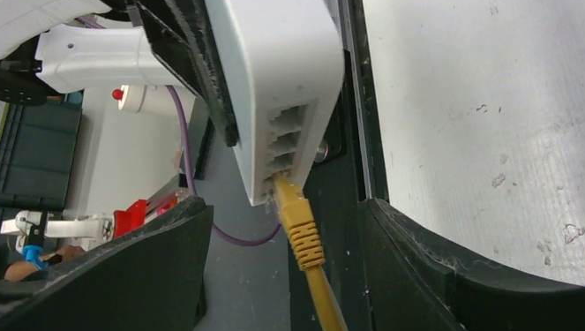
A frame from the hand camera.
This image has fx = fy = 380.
* **sensor-to-surface at (197, 145) distance (cm):** 79
* **sensor-to-surface at (389, 82) distance (cm):** 41
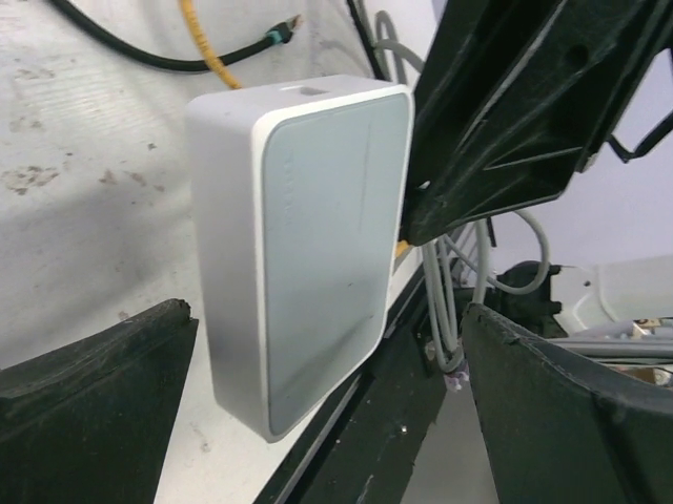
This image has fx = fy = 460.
* **sensor-to-surface at (122, 180) distance (cm):** 23
* **sensor-to-surface at (590, 330) distance (cm):** 49
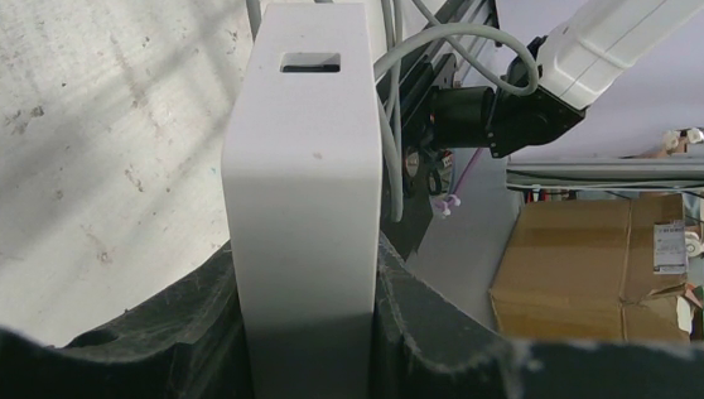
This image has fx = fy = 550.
* **sensor-to-surface at (263, 167) distance (cm):** 7
* **sensor-to-surface at (288, 63) distance (cm):** 10
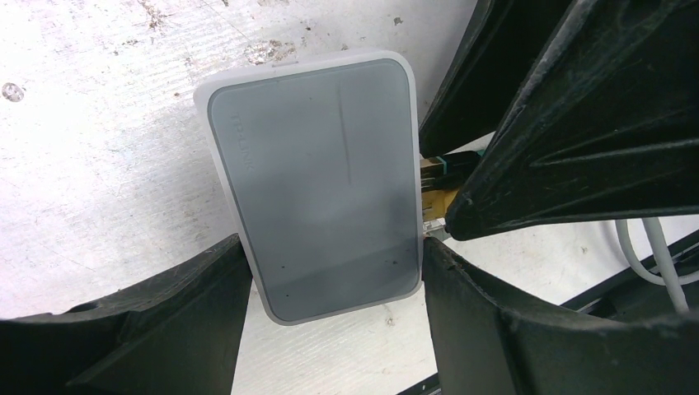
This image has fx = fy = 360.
* **sensor-to-surface at (29, 220) distance (cm):** 15
* **sensor-to-surface at (50, 98) distance (cm):** 14
